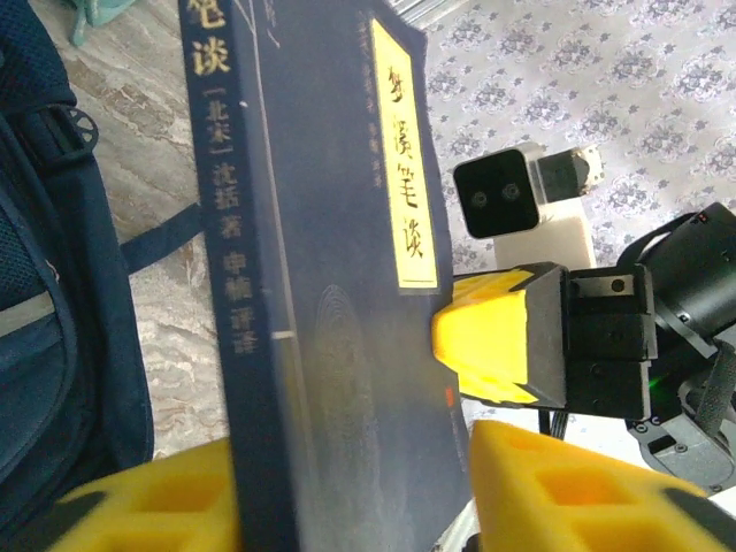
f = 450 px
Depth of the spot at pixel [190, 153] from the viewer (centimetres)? 43.2 cm
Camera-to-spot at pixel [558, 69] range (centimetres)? 70.8 cm
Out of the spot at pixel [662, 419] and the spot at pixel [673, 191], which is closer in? the spot at pixel [662, 419]
